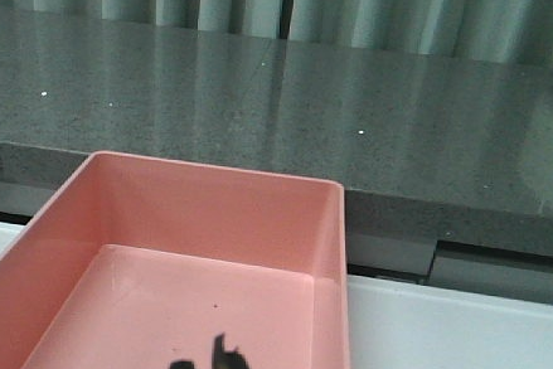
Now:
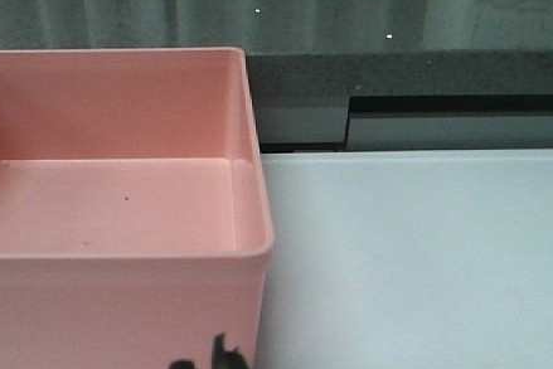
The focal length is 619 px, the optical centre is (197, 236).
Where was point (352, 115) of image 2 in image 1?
[438, 253]
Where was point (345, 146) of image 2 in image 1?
[428, 279]
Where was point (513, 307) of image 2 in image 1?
out of view
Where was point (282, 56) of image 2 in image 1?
[379, 194]
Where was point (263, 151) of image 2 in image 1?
[348, 273]
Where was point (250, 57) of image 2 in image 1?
[348, 191]
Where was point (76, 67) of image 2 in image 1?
[189, 178]
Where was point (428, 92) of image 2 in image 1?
[517, 248]
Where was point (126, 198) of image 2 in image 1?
[215, 305]
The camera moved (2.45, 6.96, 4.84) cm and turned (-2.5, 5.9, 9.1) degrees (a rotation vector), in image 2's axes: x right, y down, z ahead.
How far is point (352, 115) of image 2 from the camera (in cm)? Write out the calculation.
Match in image 1: (438, 253)
Lens distortion: small
With the camera's turn undone = (438, 253) rotated by (2.5, -5.9, -9.1) degrees = (365, 194)
Shift in y = 194 - 115 = 79 px
Pixels from centre = 194 - 236 = -42 px
Depth = (focal length * move down - pixels from centre * move ahead) / shift = (619 * 6.96 - (-42) * 4.84) / 79 = (4308.24 - (-203.28)) / 79 = 4511.52 / 79 = 57.1 cm
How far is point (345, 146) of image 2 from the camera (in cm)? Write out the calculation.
Match in image 1: (428, 279)
Lens distortion: small
With the camera's turn undone = (428, 279) rotated by (2.5, -5.9, -9.1) degrees = (360, 220)
Shift in y = 220 - 146 = 74 px
Pixels from centre = 220 - 236 = -16 px
Depth = (focal length * move down - pixels from centre * move ahead) / shift = (619 * 6.96 - (-16) * 4.84) / 74 = (4308.24 - (-77.44)) / 74 = 4385.68 / 74 = 59.3 cm
